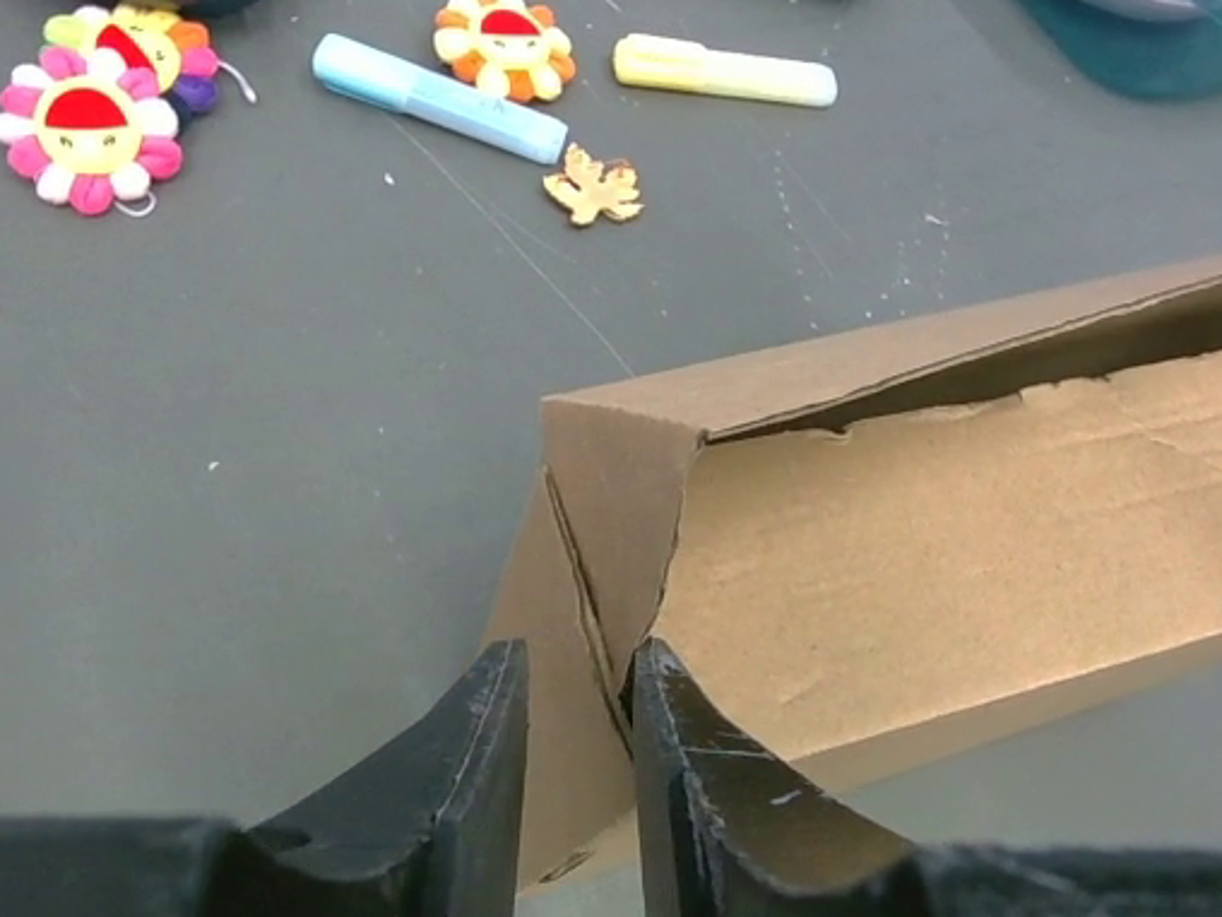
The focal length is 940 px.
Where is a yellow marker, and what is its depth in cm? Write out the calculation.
Location: (662, 63)
Edge pixels: (613, 57), (835, 84)
Span in pixels = sqrt((835 - 613)^2 + (84 - 57)^2) = 224 px
True span: about 11.9 cm
Distance = focal length * true span / span in pixels = 940 * 11.9 / 224 = 49.9 cm
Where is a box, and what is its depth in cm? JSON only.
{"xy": [912, 540], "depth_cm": 17.8}
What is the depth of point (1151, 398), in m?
0.202
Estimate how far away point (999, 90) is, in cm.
53.3
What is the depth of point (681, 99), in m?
0.475
